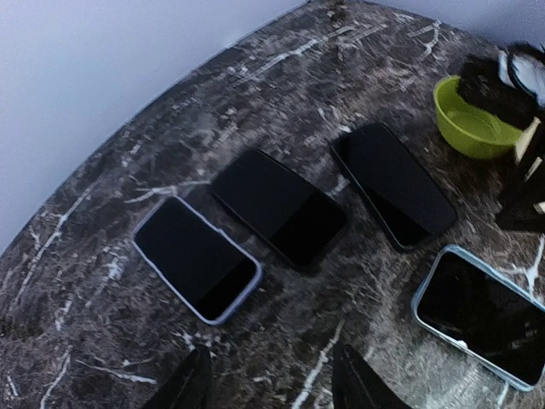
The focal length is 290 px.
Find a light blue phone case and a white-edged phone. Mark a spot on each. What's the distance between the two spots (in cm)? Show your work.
Light blue phone case: at (456, 344), depth ~ 17.7 cm
White-edged phone: at (203, 266), depth ~ 27.4 cm
Offset in the image plane ~ 21.6 cm
Depth offset = 27.4 - 17.7 = 9.7 cm
Total distance = sqrt(offset in the image plane**2 + depth offset**2) = sqrt(21.6**2 + 9.7**2) = 23.7 cm
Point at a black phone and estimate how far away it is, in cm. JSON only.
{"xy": [413, 212], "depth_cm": 25.1}
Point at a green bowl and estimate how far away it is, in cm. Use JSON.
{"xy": [478, 144], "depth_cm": 23.3}
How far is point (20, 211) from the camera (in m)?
0.41
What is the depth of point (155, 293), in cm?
28.2
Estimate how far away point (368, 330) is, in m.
0.22
